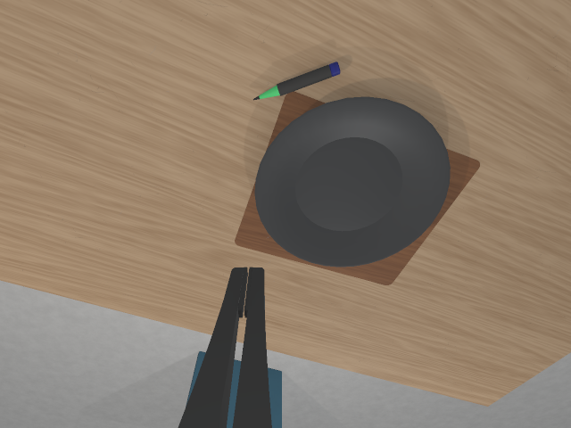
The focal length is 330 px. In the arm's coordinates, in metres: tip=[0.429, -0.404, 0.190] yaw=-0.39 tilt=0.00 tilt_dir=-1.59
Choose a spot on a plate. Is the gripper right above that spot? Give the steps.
Plate: pixel (352, 182)
Spot straight below the gripper: (269, 100)
Gap right in the image ~ 0.103 m
Gap up in the image ~ -0.100 m
Image right, in the arm's axes = (cos(yaw), sin(yaw)) = (cos(-0.39), sin(-0.39)) = (0.925, -0.380)
Image up, in the arm's axes = (-sin(yaw), cos(yaw)) = (0.380, 0.925)
Move = gap right * image right + gap up * image up = 0.103 * (0.925, -0.380) + (-0.100) * (0.380, 0.925) = (0.057, -0.132) m
New position = tip + move = (0.429, -0.404) + (0.057, -0.132) = (0.486, -0.536) m
Length of the move = sqrt(0.057**2 + (-0.132)**2) = 0.144 m
Lined up (within 0.02 m)? 0.144 >= 0.02, so no
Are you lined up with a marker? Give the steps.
Marker: pixel (302, 81)
Spot straight below the gripper: (269, 100)
Gap right in the image ~ 0.035 m
Gap up in the image ~ 0.022 m
Image right, in the arm's axes = (cos(yaw), sin(yaw)) = (cos(-0.39), sin(-0.39)) = (0.925, -0.380)
Image up, in the arm's axes = (-sin(yaw), cos(yaw)) = (0.380, 0.925)
Move = gap right * image right + gap up * image up = 0.035 * (0.925, -0.380) + 0.022 * (0.380, 0.925) = (0.041, 0.007) m
New position = tip + move = (0.429, -0.404) + (0.041, 0.007) = (0.470, -0.397) m
Length of the move = sqrt(0.041**2 + 0.007**2) = 0.042 m
Lined up (within 0.02 m)? 0.042 >= 0.02, so no
